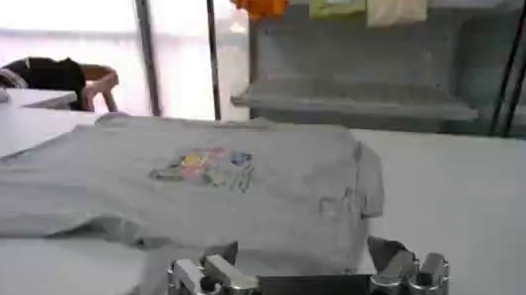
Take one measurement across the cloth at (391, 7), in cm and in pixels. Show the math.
Real span ≈ 19.0 cm
Opposite edges: (367, 7), (427, 7)
Apparent span = 427 - 367 = 60 px
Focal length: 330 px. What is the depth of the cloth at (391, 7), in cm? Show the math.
Depth = focal length × real span / apparent span = 330 × 19.0 / 60 = 104.5 cm
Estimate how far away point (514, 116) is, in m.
1.109
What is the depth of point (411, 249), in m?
0.332
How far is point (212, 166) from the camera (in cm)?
51.0
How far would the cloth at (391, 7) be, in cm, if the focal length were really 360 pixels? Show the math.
Depth = focal length × real span / apparent span = 360 × 19.0 / 60 = 114.0 cm
